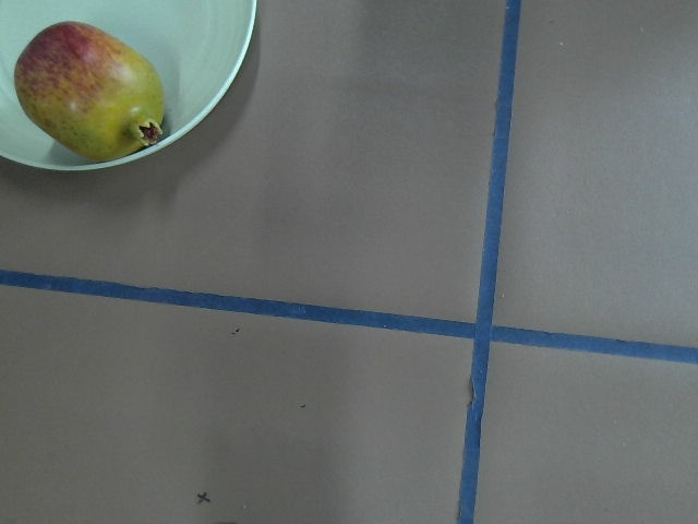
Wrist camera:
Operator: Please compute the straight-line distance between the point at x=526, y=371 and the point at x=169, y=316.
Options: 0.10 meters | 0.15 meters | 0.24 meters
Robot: 0.24 meters
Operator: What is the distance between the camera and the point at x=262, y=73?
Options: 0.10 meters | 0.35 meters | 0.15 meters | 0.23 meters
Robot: 0.35 meters
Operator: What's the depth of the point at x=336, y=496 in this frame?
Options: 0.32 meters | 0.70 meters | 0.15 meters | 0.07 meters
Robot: 0.32 meters
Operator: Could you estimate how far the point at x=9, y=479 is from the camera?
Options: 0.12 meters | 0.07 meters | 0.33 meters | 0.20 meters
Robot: 0.33 meters
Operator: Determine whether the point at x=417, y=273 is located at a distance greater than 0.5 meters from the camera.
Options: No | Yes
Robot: No
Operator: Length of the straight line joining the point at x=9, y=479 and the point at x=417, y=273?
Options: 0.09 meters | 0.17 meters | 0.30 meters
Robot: 0.30 meters
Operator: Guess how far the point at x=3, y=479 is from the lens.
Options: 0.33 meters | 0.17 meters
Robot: 0.33 meters
